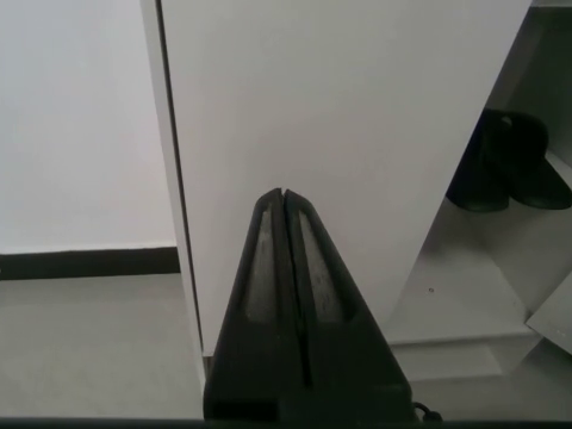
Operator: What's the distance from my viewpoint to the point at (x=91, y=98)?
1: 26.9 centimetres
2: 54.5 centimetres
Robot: 2
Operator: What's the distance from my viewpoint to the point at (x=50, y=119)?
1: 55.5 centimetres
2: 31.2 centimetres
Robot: 1
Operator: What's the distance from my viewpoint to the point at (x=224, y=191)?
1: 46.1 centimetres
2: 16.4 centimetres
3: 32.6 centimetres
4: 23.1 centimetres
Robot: 3
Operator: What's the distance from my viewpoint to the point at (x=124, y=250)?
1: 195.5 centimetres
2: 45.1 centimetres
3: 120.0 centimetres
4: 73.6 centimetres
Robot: 4
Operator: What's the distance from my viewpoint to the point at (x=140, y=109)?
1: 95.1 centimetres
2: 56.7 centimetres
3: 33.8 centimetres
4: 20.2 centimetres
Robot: 2
